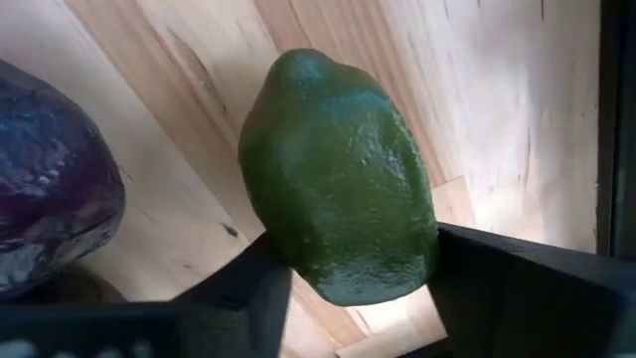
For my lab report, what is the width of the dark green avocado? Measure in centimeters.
4.2 cm
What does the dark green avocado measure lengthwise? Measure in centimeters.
6.9 cm
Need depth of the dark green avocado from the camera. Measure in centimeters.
7.2 cm
